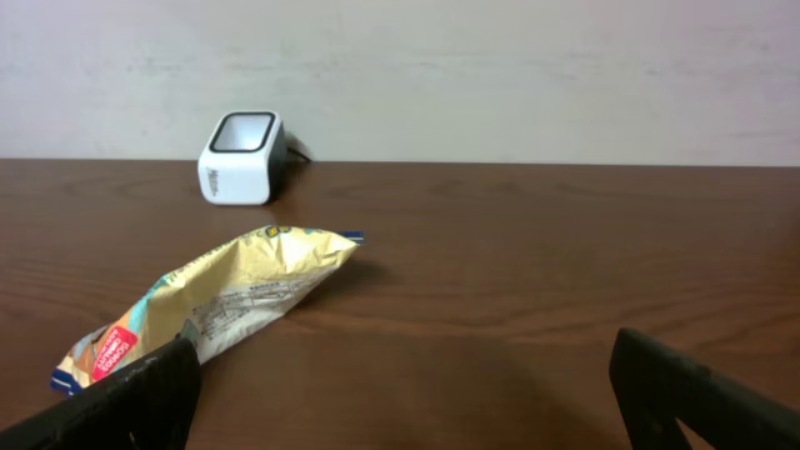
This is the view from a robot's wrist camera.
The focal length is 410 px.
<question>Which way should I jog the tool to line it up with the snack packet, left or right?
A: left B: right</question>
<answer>A</answer>
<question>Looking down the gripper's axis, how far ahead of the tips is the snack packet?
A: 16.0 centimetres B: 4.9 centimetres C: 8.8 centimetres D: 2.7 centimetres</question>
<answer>A</answer>
